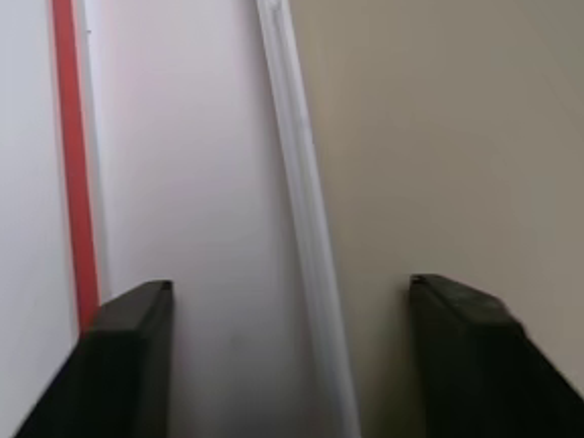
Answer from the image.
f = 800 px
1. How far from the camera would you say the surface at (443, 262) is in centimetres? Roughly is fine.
13
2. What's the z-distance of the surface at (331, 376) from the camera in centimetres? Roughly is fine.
12
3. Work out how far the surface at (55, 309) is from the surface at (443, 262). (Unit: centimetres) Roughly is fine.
6
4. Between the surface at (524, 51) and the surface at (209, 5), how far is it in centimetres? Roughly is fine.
5
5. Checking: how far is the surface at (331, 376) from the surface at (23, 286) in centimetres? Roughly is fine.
5
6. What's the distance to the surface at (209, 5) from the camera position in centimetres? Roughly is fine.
14
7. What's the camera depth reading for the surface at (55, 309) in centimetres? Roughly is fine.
13
